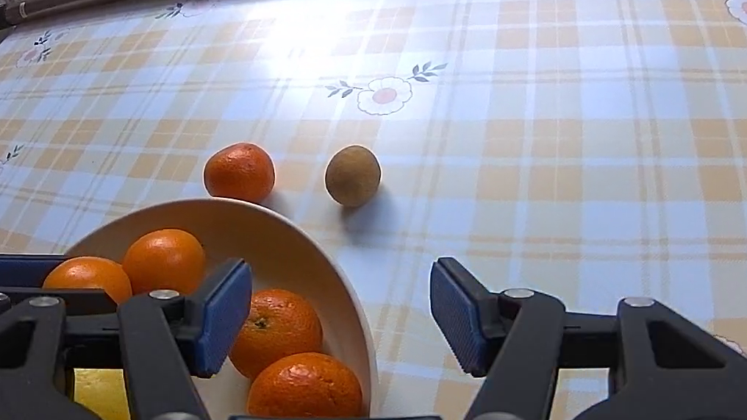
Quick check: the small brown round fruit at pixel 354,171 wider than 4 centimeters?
No.

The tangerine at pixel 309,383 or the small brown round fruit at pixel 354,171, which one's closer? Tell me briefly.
the tangerine

